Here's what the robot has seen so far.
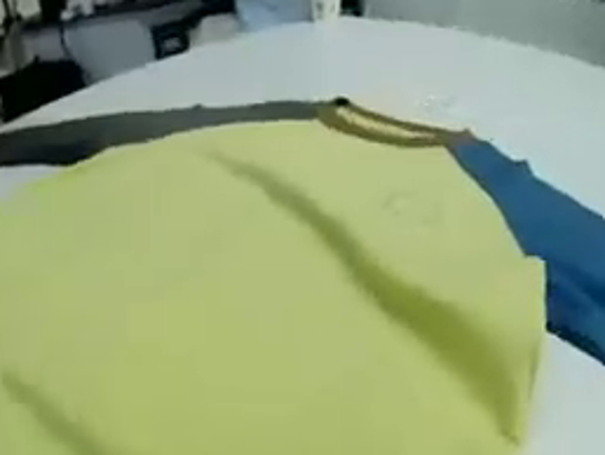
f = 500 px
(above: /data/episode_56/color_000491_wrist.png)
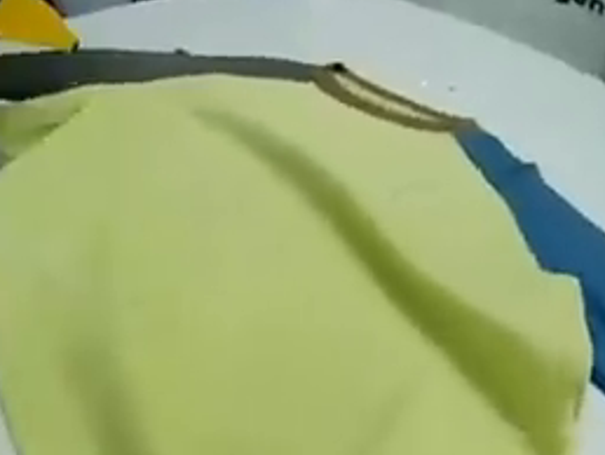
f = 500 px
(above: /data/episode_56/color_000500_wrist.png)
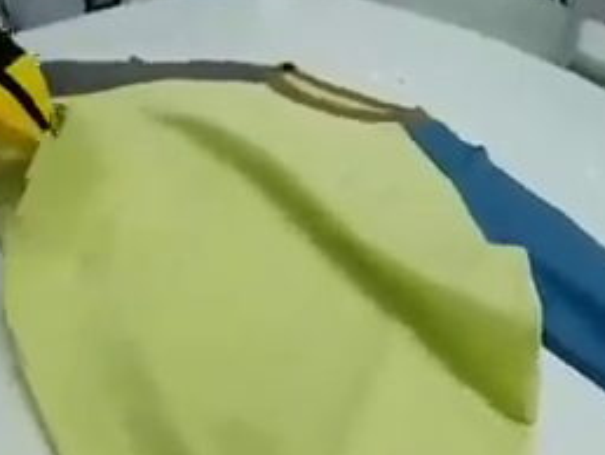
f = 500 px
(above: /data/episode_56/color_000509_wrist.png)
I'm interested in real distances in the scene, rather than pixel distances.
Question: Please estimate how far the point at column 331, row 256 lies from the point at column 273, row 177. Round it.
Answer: The segment joining the point at column 331, row 256 and the point at column 273, row 177 has a length of 0.06 m.

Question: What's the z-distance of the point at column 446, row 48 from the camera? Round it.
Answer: Measured from the camera, the point at column 446, row 48 is 0.69 m away.

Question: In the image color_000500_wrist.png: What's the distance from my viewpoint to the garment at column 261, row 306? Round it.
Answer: From where the picture was taken, the garment at column 261, row 306 is about 0.18 m away.

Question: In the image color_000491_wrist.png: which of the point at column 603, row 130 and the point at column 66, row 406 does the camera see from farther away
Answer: Of the point at column 603, row 130 and the point at column 66, row 406, the camera is farther from the point at column 603, row 130.

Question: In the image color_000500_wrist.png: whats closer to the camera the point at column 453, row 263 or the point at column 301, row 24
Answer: Weighing the point at column 453, row 263 against the point at column 301, row 24 for camera distance, the nearer is the point at column 453, row 263.

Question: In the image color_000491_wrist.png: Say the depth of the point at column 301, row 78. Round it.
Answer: The point at column 301, row 78 sits 0.59 m from the camera.

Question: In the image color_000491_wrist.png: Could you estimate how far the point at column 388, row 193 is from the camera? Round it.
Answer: The point at column 388, row 193 has a depth from the camera of 0.31 m.

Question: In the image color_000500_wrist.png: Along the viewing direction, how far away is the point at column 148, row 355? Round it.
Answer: The point at column 148, row 355 appears at a camera distance of 0.16 m.

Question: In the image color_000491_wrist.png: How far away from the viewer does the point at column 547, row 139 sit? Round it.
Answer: The range from the camera to the point at column 547, row 139 is 0.43 m.

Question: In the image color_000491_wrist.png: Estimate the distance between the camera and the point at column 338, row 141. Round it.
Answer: Along the camera's viewing axis, the point at column 338, row 141 is 0.39 m out.

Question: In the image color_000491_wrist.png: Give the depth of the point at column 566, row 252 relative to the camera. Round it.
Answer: Measured from the camera, the point at column 566, row 252 is 0.26 m away.

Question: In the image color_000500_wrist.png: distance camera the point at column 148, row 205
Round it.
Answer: The point at column 148, row 205 is at a depth of 0.22 m.

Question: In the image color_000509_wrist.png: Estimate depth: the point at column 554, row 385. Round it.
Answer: The distance between the lens and the point at column 554, row 385 is 0.19 m.

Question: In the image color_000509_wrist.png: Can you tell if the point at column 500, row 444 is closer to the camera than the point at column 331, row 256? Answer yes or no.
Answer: yes

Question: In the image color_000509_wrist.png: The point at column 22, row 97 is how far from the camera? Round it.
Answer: The distance between the lens and the point at column 22, row 97 is 0.21 m.

